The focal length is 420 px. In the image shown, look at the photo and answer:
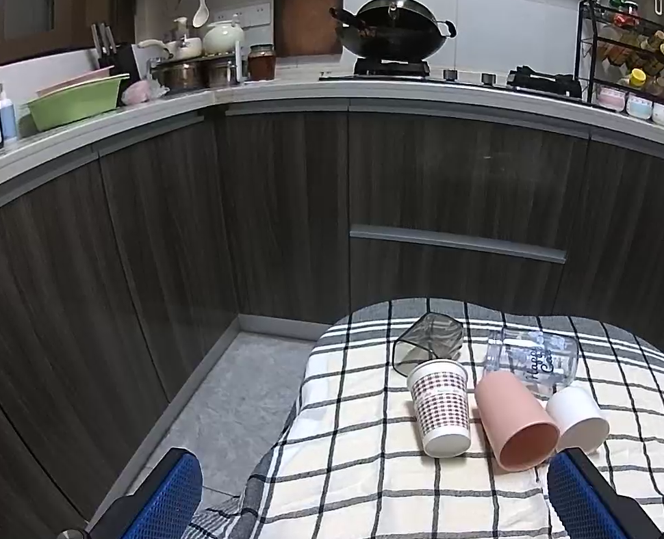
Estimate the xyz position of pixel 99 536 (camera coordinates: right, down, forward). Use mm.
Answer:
(-51, 52, 65)

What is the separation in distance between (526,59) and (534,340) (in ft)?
4.019

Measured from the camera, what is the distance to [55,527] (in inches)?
23.10

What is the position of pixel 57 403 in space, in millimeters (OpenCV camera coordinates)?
(-530, 229, 649)

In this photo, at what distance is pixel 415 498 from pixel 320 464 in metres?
0.109

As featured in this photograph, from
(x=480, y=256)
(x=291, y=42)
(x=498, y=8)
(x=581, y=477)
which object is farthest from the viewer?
(x=291, y=42)

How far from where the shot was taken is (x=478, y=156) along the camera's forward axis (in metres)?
0.955

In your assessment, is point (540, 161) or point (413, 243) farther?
point (413, 243)

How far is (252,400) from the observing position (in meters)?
1.159

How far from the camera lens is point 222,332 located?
4.307 ft

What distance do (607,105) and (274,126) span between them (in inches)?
38.27

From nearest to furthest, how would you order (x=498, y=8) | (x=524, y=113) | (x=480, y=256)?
(x=524, y=113)
(x=480, y=256)
(x=498, y=8)

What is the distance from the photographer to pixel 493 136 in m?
0.920

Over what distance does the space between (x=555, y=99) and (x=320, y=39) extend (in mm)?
928

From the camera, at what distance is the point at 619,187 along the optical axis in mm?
860

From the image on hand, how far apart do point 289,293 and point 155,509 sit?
1223mm

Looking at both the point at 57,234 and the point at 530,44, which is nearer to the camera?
the point at 57,234

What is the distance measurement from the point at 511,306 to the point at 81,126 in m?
1.123

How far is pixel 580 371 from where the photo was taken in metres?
0.518

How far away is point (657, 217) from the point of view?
0.849m

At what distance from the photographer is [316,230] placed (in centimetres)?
117.4

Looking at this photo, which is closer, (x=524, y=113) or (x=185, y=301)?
(x=524, y=113)

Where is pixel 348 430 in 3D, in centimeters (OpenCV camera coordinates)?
(1.7, 18.3, 45.5)
